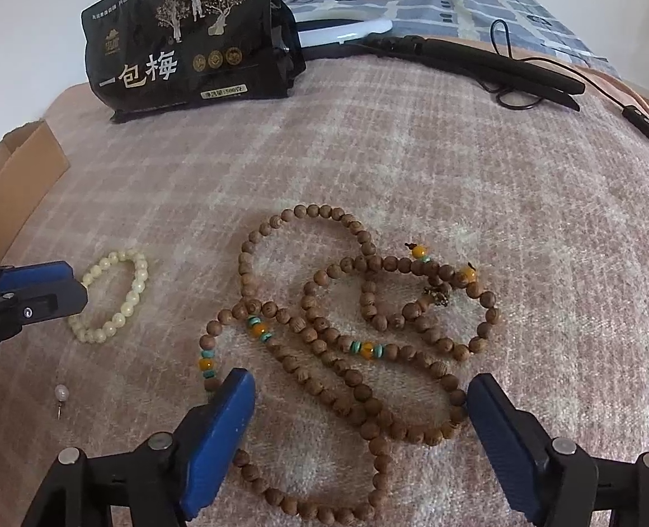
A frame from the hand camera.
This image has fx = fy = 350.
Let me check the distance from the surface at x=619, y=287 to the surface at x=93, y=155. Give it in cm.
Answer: 43.9 cm
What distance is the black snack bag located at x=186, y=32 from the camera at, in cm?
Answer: 24.5 cm
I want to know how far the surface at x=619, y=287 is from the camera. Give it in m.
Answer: 0.124 m
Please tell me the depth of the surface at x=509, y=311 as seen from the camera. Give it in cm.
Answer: 13.0 cm
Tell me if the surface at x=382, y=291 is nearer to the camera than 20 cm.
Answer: yes
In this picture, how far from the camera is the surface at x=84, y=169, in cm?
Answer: 27.4 cm
